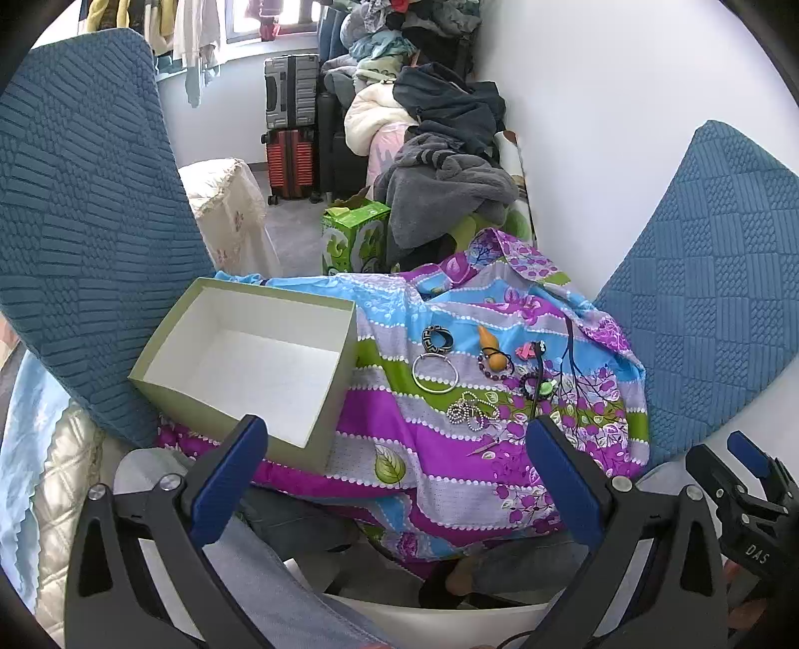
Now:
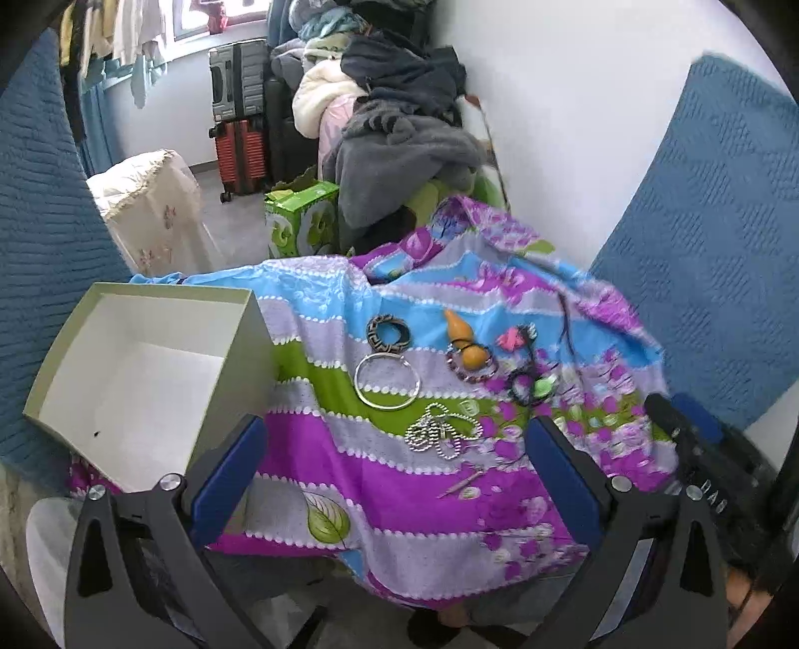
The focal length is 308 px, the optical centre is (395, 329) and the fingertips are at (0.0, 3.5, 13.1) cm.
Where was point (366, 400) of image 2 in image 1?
[421, 385]
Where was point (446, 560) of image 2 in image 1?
[469, 501]
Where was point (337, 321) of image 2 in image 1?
[400, 327]
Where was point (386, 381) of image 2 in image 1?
[435, 373]
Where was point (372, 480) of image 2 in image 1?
[423, 439]
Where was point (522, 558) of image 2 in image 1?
[522, 507]
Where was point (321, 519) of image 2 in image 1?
[386, 465]
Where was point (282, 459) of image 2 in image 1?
[359, 422]
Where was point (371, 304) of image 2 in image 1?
[425, 317]
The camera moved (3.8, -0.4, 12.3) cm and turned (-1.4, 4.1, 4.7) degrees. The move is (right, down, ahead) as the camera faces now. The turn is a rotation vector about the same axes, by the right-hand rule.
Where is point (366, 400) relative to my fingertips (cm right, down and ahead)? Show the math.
Match in image 1: (421, 385)
Lens distortion: small
With the camera's turn undone = (421, 385) rotated by (1.4, -4.1, -4.7) degrees = (403, 376)
Shift in x = 403 - 366 = 37 px
Pixels from centre = 403 - 395 = 8 px
Depth = (focal length · move right - pixels from centre · move ahead) / shift = (308 · 3.8 - 8 · 12.3) / 37 = (1170.4 - 98.4) / 37 = 1072 / 37 = 29.0 cm
Right of the camera ≈ -2.8 cm
Down from the camera ≈ 6.8 cm
From the fingertips = (right, down, depth) - fingertips = (-2.8, 6.8, 29.0) - (0.0, 3.5, 13.1) = (-2.8, 3.3, 15.9) cm
Between the fingers? no
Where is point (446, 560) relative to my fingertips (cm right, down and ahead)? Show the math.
Match in image 1: (469, 501)
Lens distortion: too large to triangulate
Depth ≈ 19.3 cm
Right of the camera ≈ 4.1 cm
Down from the camera ≈ 18.6 cm
From the fingertips = (right, down, depth) - fingertips = (4.1, 18.6, 19.3) - (0.0, 3.5, 13.1) = (4.1, 15.1, 6.2) cm
Between the fingers? no
